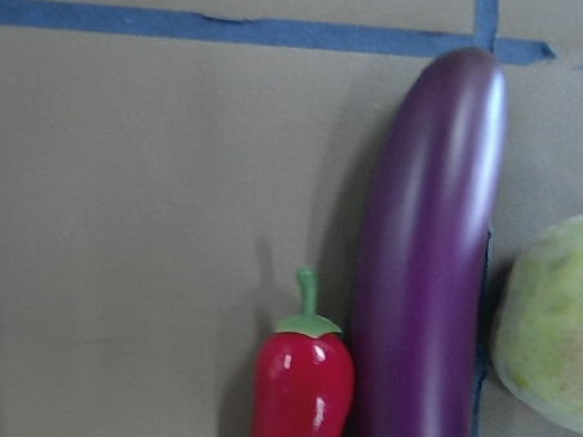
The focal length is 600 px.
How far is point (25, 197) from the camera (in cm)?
21.1
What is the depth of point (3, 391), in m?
0.210
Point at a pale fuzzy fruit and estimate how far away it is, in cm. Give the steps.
Location: (566, 330)
Edges: (565, 221), (565, 426)
Apparent span = 426 − 221 = 205 px
True span ≈ 6.8 cm
Distance from the camera = focal length × true span / apparent span = 600 × 6.8 / 205 = 19.9 cm
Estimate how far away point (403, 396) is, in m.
0.191
